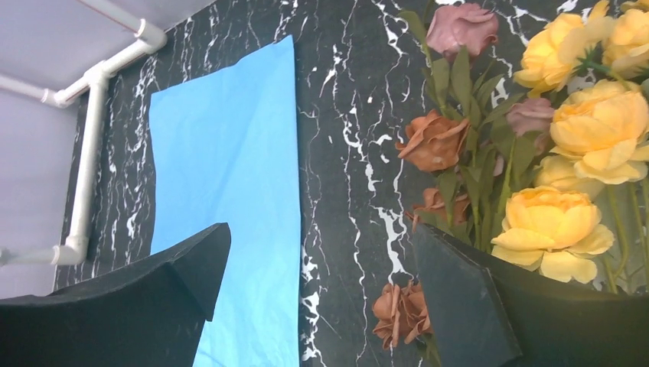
Q1. Tell me if the paper at <222, 118> is further right than the fingers. (yes/no)
A1. no

Q2. How far does the camera sit from the paper at <222, 118>?
A2. 46.4 cm

